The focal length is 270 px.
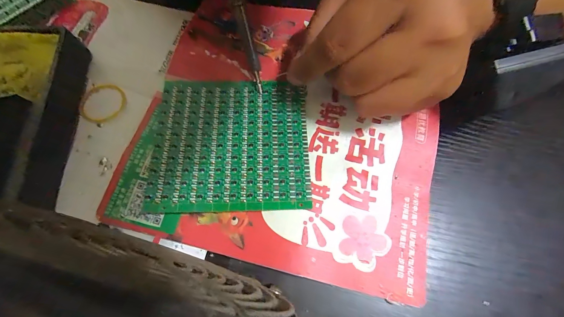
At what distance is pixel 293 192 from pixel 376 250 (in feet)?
0.20

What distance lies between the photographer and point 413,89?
0.14 meters

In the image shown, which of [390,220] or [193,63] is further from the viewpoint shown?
[193,63]

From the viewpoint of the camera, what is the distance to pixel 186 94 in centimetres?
18.7

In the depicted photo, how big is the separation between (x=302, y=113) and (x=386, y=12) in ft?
0.26

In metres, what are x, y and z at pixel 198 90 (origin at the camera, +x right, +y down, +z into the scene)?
(-0.059, -0.049, 0.190)

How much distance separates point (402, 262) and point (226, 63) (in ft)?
0.59

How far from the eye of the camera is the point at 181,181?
0.538ft

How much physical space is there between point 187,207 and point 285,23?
16.3 centimetres

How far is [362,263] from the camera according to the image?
0.16 meters

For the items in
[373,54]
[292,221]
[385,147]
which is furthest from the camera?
[385,147]

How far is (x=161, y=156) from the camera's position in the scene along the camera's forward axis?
170mm

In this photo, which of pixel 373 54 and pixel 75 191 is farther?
pixel 75 191

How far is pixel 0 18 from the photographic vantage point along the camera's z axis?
197 mm

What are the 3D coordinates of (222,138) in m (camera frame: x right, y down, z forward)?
(-0.040, -0.013, 0.177)

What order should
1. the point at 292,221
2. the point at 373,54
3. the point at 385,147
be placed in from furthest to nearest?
the point at 385,147 > the point at 292,221 > the point at 373,54

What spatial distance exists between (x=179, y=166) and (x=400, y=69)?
139mm

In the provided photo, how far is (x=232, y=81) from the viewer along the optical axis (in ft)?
0.64

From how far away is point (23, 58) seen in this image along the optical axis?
177mm

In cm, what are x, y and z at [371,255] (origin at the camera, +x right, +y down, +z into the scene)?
(5.4, 5.8, 15.9)

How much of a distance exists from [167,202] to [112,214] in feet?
0.11

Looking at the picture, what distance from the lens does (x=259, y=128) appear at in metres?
0.18
